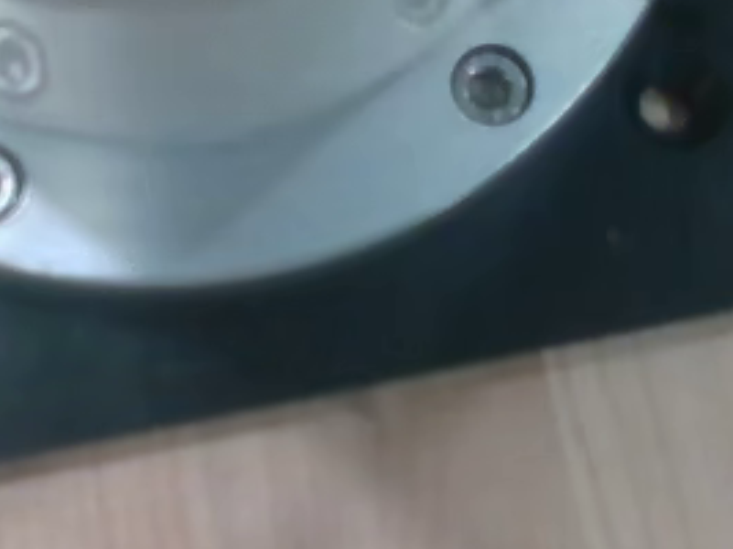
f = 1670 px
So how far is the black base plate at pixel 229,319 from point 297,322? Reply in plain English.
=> The real-world distance between the black base plate at pixel 229,319 and point 297,322 is approximately 0.007 metres.
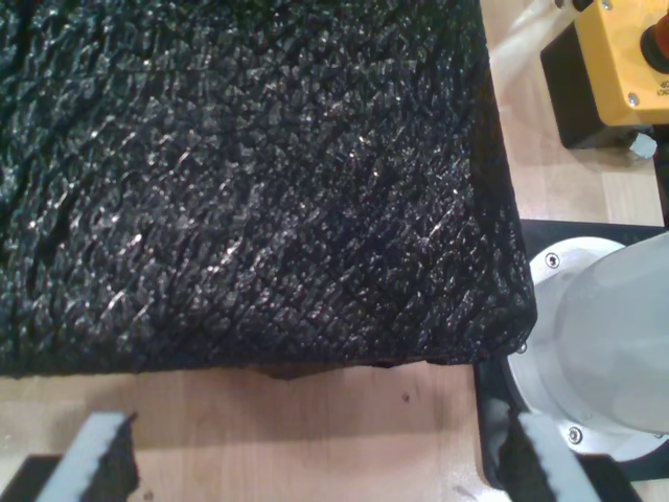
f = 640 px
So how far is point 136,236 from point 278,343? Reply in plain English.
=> The real-world distance between point 136,236 and point 278,343 is approximately 0.059 metres.
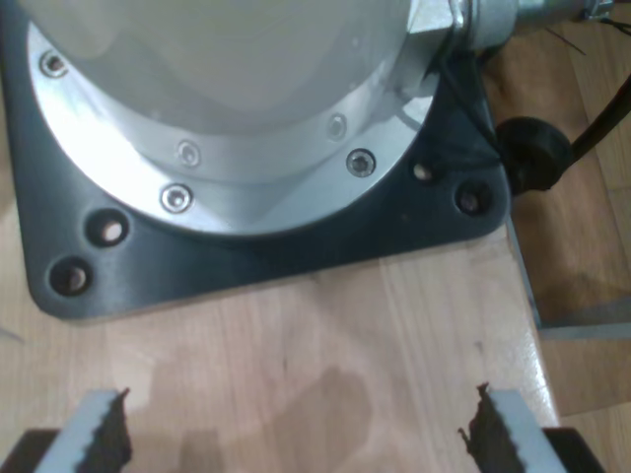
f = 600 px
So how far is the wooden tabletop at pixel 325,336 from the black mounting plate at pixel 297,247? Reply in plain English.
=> The real-world distance between the wooden tabletop at pixel 325,336 and the black mounting plate at pixel 297,247 is approximately 0.028 metres.
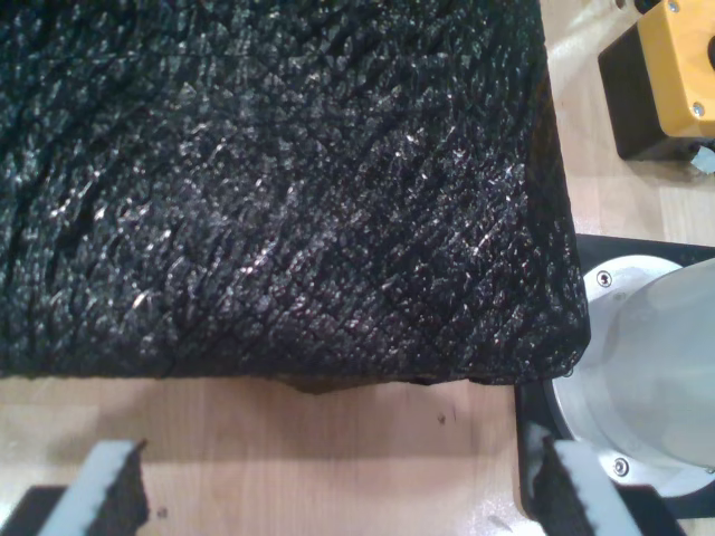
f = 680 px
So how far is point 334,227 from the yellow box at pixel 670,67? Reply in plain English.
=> The real-world distance between point 334,227 and the yellow box at pixel 670,67 is approximately 0.224 metres.
